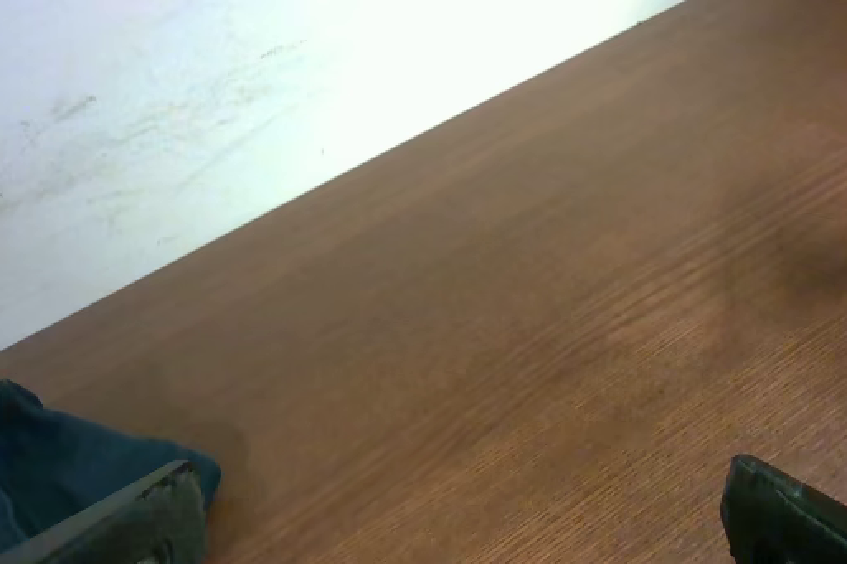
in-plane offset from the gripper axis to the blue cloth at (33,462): 0.247 meters to the left, then 0.146 meters down
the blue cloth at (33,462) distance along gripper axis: 0.159 meters
